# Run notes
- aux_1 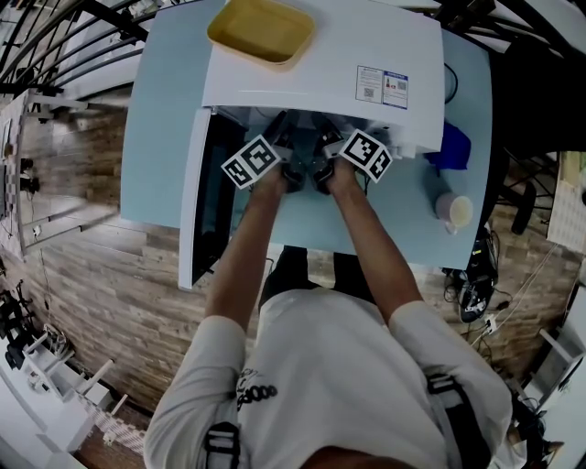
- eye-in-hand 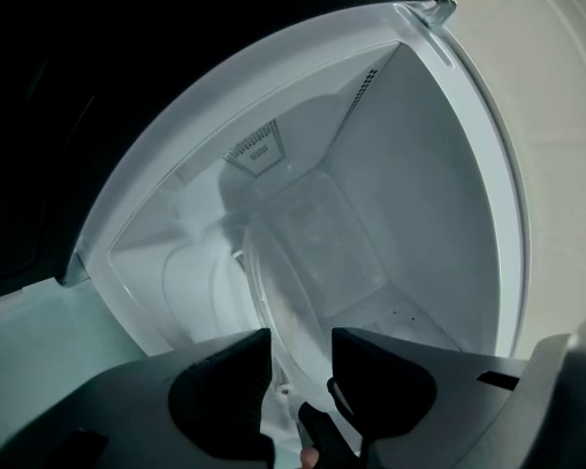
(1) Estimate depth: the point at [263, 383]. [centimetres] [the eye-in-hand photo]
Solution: About 8.0 cm.
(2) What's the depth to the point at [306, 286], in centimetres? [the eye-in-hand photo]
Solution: I'd estimate 34.1 cm.
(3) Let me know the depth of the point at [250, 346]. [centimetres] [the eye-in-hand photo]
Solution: Somewhere near 7.0 cm.
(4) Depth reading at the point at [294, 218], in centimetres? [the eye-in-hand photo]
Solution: Its depth is about 32.2 cm.
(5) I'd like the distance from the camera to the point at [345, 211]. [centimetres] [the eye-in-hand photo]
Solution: 31.5 cm from the camera.
